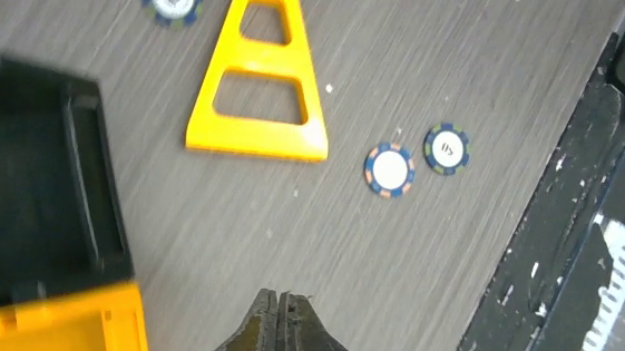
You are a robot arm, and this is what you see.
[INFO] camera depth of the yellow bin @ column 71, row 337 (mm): 297
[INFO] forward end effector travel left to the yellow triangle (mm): 215
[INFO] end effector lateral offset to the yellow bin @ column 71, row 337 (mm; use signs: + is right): -133
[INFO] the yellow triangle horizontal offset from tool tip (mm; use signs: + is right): -27
